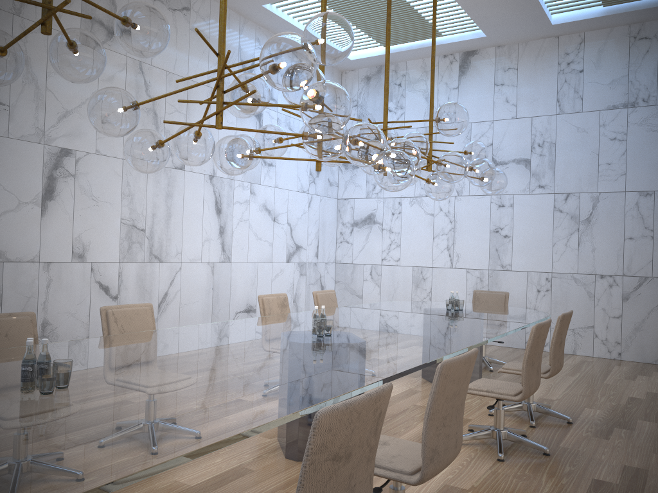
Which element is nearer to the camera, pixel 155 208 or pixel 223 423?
pixel 223 423

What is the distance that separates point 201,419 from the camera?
2061 mm

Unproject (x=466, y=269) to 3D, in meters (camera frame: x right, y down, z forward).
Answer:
(2.35, 0.40, 9.72)

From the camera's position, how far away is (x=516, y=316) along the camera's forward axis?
6.06 metres

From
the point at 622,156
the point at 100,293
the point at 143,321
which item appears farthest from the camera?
the point at 622,156

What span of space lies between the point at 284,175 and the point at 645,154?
554cm

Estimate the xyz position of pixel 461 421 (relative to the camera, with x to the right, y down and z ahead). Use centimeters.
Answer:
(67, 88, 288)

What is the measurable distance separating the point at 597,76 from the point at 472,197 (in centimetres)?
262

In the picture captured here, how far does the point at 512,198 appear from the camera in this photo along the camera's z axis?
9.33 metres

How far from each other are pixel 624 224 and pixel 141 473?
27.9ft

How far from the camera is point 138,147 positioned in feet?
11.4

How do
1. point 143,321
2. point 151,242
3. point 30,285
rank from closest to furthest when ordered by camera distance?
point 143,321 → point 30,285 → point 151,242

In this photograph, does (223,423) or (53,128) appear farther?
(53,128)

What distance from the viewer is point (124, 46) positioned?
295cm

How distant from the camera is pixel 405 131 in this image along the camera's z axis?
10.4 m

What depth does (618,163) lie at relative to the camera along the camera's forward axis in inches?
335

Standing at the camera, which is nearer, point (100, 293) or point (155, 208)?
point (100, 293)

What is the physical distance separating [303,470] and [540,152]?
334 inches

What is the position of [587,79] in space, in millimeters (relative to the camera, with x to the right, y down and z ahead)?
(3981, -2567, 8772)

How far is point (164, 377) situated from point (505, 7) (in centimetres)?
744

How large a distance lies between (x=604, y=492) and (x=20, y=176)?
5.84m

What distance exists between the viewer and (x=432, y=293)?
10.0 m

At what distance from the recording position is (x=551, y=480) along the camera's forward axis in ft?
12.3
